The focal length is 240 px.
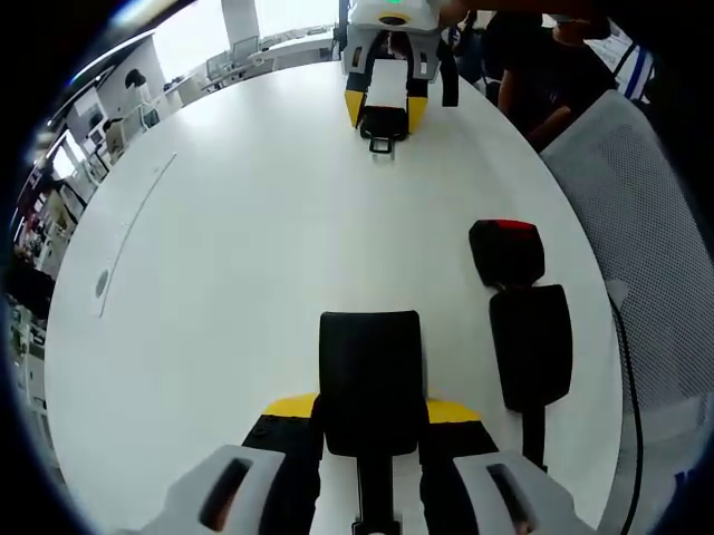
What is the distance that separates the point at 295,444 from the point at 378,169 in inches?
8.39

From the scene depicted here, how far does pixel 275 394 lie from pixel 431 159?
0.795 ft

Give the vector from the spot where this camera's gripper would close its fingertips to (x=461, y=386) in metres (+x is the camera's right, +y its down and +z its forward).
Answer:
(0.053, 0.005, 0.015)

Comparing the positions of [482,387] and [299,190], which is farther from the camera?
[299,190]

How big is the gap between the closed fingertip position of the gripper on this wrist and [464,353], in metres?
0.063

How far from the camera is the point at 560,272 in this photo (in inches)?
6.42

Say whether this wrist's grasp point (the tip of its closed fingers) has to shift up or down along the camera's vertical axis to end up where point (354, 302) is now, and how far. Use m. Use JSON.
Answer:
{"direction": "up", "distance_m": 0.047}

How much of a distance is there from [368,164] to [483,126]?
0.654 ft

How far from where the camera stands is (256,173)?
20.4cm

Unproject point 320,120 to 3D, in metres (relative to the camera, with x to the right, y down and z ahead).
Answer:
(-0.063, -0.207, 0.243)

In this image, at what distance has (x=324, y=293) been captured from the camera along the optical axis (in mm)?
154

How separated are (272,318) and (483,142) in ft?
0.981

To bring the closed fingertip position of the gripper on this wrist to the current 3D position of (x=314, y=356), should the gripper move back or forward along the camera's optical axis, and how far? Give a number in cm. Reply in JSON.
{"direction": "forward", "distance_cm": 2.3}

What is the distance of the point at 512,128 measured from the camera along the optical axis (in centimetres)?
26.0

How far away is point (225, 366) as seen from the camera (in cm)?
13.3

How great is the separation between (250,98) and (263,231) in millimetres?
370

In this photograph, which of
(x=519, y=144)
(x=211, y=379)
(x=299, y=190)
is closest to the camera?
(x=211, y=379)

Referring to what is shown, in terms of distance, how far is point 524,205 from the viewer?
0.628 ft

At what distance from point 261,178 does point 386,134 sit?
0.444 ft

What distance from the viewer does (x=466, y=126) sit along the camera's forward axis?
0.808 ft

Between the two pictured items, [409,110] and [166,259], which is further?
[409,110]

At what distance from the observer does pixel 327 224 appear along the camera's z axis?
0.176m

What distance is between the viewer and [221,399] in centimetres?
12.4

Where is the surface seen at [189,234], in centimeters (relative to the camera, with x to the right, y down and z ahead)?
(-17.5, -4.8, 17.6)

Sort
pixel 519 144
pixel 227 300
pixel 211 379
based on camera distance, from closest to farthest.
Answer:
pixel 211 379 < pixel 227 300 < pixel 519 144

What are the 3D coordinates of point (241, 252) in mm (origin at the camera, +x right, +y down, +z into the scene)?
(-102, -26, 167)

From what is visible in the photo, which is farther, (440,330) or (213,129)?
(213,129)
